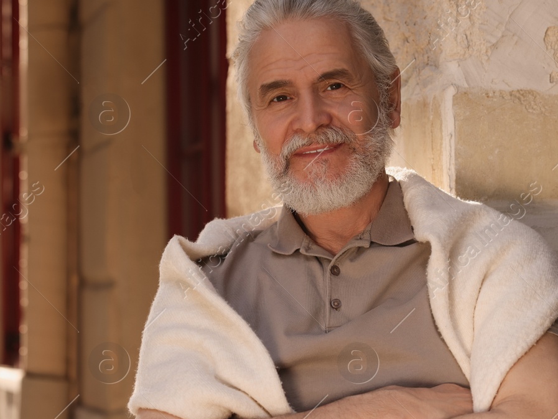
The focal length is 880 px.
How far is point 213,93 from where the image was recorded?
4.07 metres

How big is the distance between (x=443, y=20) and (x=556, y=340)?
75cm

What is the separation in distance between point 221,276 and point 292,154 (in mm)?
287

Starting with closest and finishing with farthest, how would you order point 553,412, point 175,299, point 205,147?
point 553,412
point 175,299
point 205,147

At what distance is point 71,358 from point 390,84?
3.43 m

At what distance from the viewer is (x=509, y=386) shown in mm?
1469

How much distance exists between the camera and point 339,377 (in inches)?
63.9

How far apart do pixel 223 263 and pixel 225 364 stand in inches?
10.8

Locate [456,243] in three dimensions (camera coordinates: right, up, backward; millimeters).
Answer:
(326, -62, -1645)

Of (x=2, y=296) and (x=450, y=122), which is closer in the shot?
(x=450, y=122)

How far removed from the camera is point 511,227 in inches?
63.5

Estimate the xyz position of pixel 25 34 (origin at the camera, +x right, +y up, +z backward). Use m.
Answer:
(-1.42, 0.98, -4.93)

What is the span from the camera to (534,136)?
1.94m

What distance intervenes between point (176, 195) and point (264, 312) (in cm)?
279

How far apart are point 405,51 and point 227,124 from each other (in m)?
0.95

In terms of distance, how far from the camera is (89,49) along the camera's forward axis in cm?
467

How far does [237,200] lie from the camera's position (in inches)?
110

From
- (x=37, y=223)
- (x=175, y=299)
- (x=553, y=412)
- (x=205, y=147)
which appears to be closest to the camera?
(x=553, y=412)

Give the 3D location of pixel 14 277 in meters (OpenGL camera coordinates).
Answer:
(-1.62, -0.41, -5.33)

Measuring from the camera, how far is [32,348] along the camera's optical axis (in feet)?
15.8

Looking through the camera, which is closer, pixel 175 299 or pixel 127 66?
pixel 175 299

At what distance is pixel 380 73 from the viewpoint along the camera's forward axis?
185 cm
